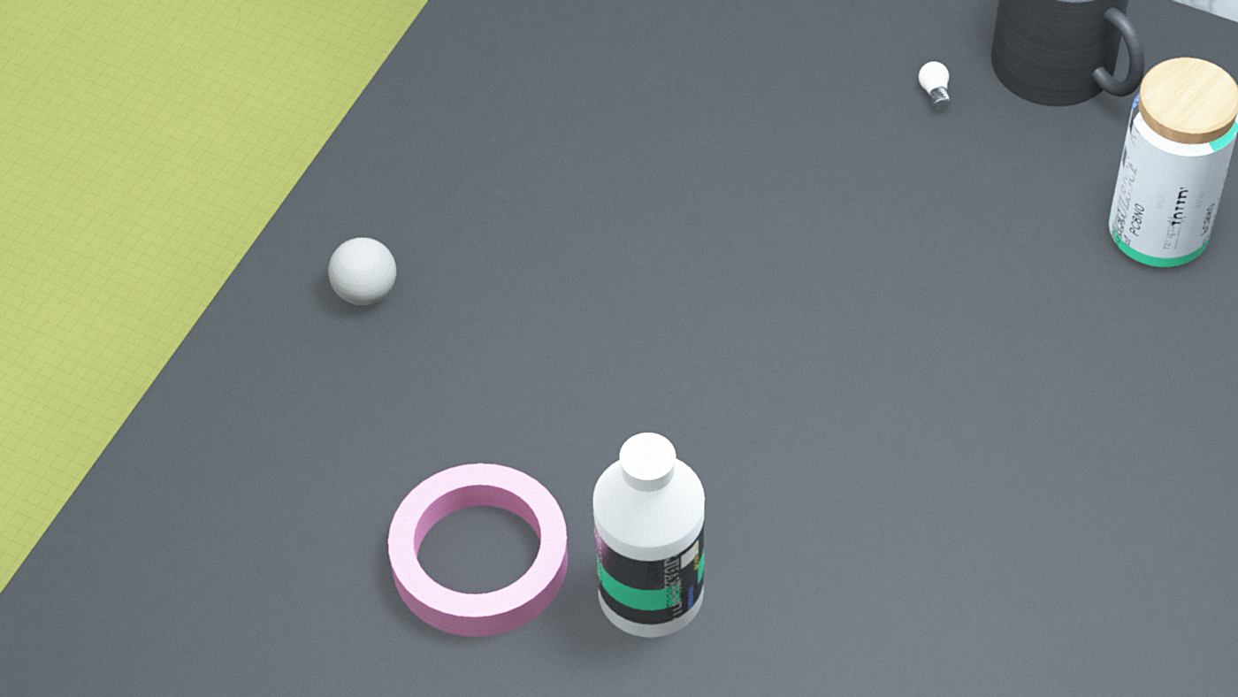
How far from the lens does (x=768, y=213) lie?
5.733 ft

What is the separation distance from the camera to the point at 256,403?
1669mm

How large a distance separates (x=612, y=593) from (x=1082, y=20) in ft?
1.635

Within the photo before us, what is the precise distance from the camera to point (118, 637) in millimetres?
1576

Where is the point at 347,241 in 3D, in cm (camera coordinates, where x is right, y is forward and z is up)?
(-17.2, 169.9, 6.8)

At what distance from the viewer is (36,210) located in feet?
8.655

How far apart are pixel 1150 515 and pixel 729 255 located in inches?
12.52

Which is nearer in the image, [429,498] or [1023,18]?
[429,498]

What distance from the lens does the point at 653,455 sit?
1466 mm

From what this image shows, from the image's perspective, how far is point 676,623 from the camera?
1.562 metres

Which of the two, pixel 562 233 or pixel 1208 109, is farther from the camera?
pixel 562 233

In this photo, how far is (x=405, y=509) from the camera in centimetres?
159.4

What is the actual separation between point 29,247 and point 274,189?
0.800ft

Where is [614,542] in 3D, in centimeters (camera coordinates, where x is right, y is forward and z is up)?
(-0.3, 149.4, -10.8)

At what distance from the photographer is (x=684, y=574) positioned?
1.523m

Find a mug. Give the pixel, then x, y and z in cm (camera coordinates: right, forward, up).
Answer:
(1064, 49), at (29.0, 174.8, 19.5)

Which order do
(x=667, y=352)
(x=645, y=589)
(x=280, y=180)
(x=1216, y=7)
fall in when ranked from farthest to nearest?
(x=280, y=180) → (x=1216, y=7) → (x=667, y=352) → (x=645, y=589)

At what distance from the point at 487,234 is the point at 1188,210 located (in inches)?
17.57
